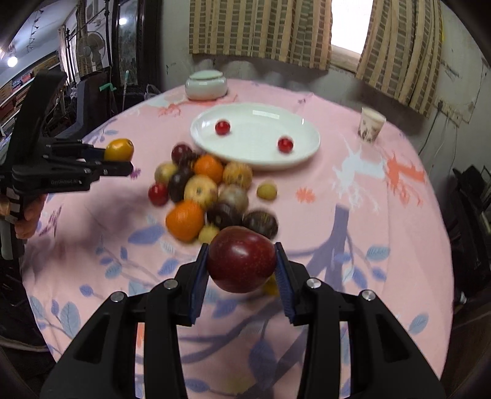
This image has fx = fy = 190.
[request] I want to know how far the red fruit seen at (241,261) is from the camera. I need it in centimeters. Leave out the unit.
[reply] 8.9
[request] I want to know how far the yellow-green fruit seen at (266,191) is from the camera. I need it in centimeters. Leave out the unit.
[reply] 25.8
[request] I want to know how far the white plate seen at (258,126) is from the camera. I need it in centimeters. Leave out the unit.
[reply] 40.1
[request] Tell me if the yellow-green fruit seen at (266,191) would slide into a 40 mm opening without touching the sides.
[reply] Yep
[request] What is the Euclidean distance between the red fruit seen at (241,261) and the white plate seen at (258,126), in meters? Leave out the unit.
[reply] 0.369
